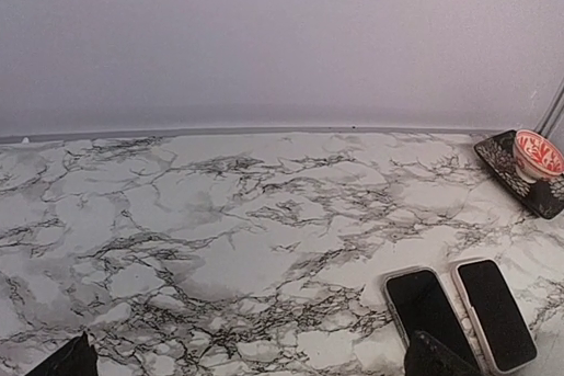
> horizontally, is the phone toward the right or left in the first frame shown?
Right
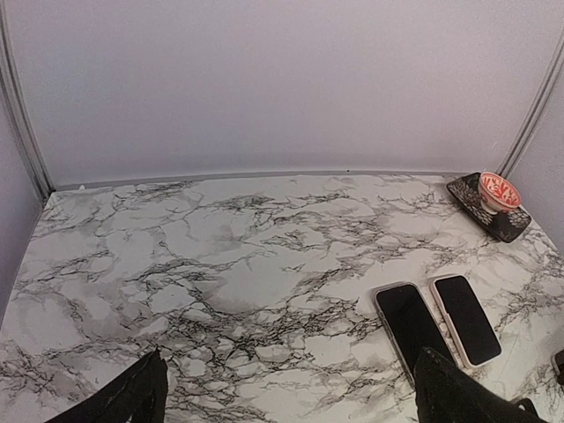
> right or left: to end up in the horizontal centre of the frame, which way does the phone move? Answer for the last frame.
Left
